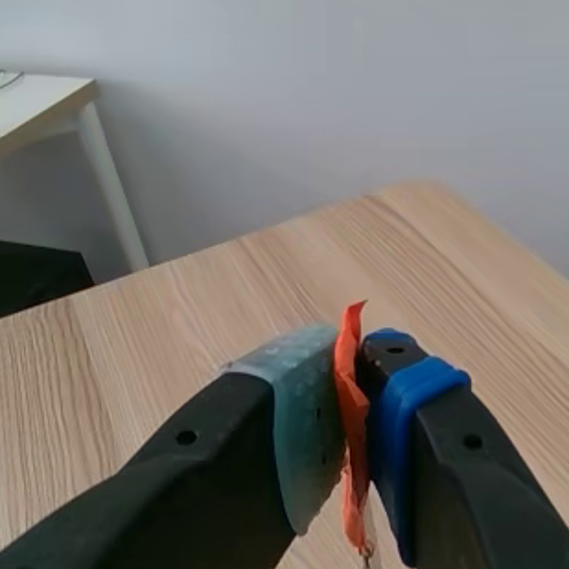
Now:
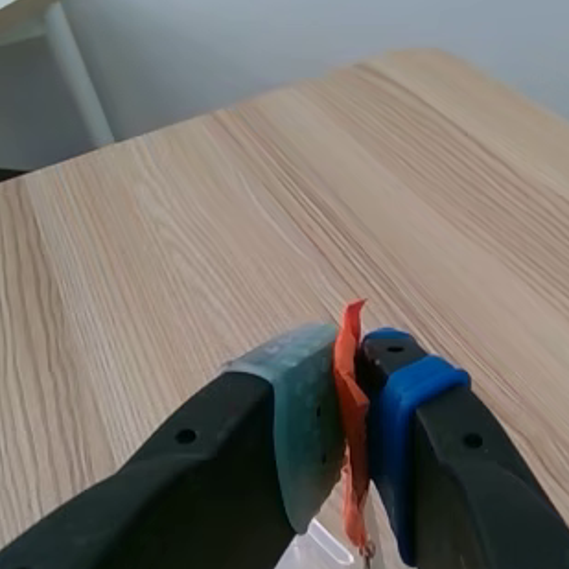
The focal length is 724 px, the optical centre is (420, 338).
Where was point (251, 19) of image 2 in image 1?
[269, 125]
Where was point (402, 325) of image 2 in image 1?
hidden
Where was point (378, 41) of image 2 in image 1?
[384, 152]
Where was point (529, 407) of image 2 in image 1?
hidden
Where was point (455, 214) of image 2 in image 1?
[451, 358]
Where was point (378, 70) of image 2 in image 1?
[386, 204]
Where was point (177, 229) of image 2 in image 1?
[210, 359]
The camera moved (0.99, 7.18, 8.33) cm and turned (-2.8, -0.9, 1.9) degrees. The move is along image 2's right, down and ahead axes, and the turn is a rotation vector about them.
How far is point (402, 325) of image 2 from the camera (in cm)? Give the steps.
Match in image 1: hidden, so can't triangulate
Estimated depth ≈ 42.3 cm
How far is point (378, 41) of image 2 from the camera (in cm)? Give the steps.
Match in image 1: (384, 152)
Lens distortion: small
Corrected for the turn = (384, 152) rotated by (2.8, 0.9, -1.9) degrees = (388, 115)
Parallax in y = 115 − 41 = 74 px
Pixels from centre = 115 − 338 = -223 px
Depth = (focal length × move down − pixels from centre × move ahead) ÷ parallax = (724 × 7.18 − (-223) × 8.33) ÷ 74 = (5198.32 − (-1857.59)) ÷ 74 = 7055.91 ÷ 74 = 95.4 cm
